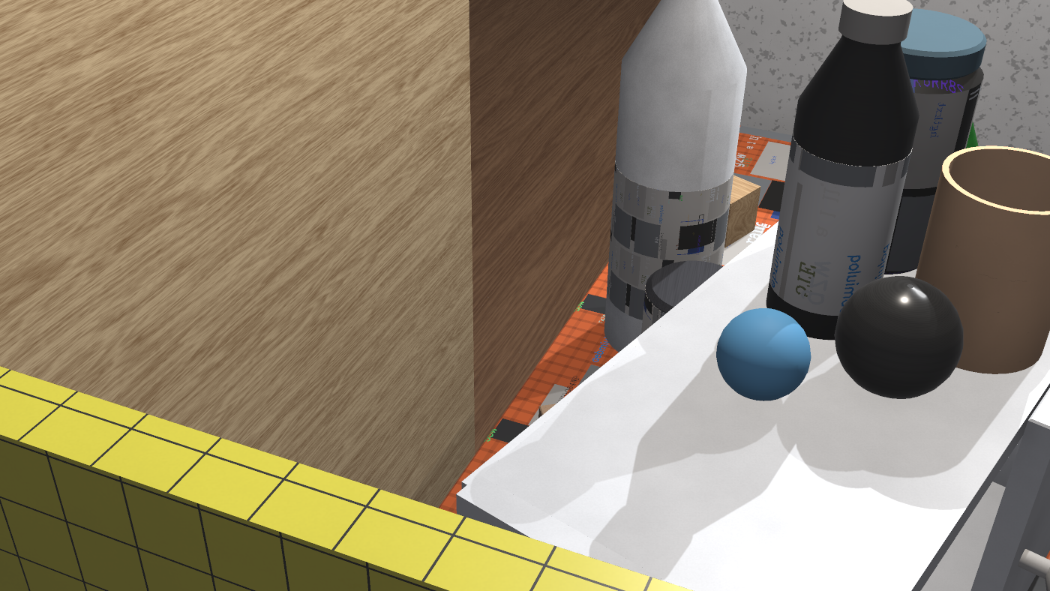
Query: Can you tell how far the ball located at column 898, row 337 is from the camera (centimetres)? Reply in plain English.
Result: Roughly 50.7 cm from the viewpoint.
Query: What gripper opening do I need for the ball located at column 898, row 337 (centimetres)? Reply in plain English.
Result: Probably around 5.5 cm.
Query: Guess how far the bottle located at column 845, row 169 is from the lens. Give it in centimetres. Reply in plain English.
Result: Around 52.8 cm.
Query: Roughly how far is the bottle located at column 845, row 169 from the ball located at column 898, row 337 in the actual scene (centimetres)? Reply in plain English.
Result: Just about 8.1 cm.
